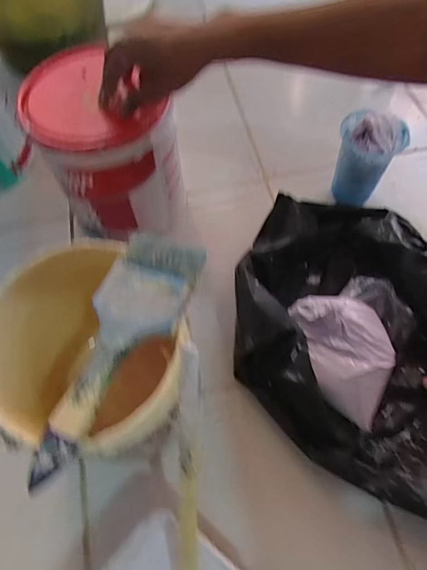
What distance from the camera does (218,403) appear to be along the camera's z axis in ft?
1.553

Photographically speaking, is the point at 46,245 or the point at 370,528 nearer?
the point at 370,528

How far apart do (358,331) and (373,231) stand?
141 millimetres

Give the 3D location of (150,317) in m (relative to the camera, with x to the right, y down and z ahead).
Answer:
(-0.049, 0.025, 0.301)

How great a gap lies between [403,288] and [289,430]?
0.744 feet

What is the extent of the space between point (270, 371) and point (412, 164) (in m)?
0.460

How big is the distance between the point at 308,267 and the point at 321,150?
235 mm

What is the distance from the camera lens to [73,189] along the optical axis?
481 millimetres

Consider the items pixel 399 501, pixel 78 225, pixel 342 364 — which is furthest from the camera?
pixel 78 225

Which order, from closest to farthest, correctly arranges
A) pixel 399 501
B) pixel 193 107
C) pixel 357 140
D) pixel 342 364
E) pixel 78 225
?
1. pixel 399 501
2. pixel 342 364
3. pixel 357 140
4. pixel 78 225
5. pixel 193 107

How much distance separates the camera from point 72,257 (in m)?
0.357

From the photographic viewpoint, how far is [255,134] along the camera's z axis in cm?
69.6

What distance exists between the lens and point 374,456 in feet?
1.409

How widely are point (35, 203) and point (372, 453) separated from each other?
616 millimetres

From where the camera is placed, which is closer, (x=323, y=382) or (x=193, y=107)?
(x=323, y=382)

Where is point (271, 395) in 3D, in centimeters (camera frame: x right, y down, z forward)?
(6.4, 12.1, 42.6)

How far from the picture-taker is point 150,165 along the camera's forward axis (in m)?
0.466

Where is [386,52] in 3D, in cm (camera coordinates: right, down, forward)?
(14.4, -19.4, 32.4)

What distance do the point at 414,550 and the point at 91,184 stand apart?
0.538 metres

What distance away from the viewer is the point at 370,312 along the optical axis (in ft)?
1.580

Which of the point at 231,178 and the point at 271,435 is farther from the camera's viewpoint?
the point at 231,178

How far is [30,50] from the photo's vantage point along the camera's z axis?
73.5 centimetres

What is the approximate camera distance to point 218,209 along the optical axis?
2.078 ft
